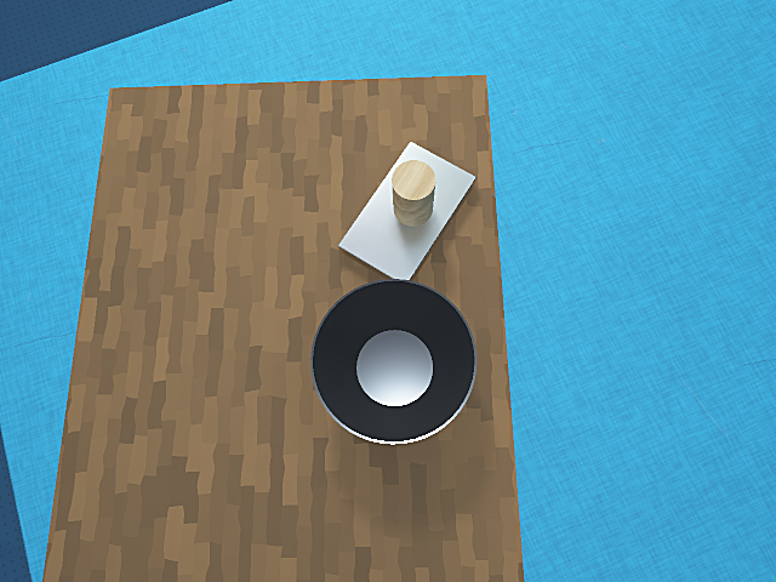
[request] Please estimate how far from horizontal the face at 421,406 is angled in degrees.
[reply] About 53 degrees
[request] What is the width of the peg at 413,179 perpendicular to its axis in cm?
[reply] About 2.8 cm
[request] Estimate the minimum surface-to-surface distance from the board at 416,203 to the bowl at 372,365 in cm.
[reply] About 2.1 cm
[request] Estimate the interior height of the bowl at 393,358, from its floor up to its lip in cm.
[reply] About 3.6 cm
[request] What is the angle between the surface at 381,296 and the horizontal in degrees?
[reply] About 59 degrees
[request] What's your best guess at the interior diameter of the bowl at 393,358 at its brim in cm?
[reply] About 9.8 cm
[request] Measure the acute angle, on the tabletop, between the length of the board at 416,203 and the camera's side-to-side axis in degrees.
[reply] About 58 degrees
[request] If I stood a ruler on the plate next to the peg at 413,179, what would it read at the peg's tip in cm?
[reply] About 4.3 cm
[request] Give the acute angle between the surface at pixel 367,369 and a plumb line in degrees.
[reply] About 90 degrees
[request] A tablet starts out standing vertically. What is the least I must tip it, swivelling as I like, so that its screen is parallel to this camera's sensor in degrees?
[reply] About 74 degrees
